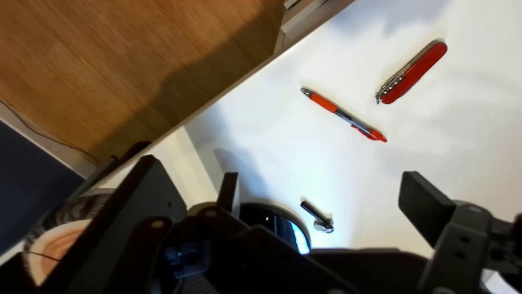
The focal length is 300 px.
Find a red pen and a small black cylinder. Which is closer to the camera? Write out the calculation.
Red pen: pixel (345, 114), depth ≈ 39.7 cm
Small black cylinder: pixel (314, 213), depth ≈ 50.5 cm
Compare the depths: 39.7 < 50.5
Closer to the camera: red pen
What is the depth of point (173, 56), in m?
1.186
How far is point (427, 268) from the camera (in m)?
0.078
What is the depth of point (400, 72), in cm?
36.3
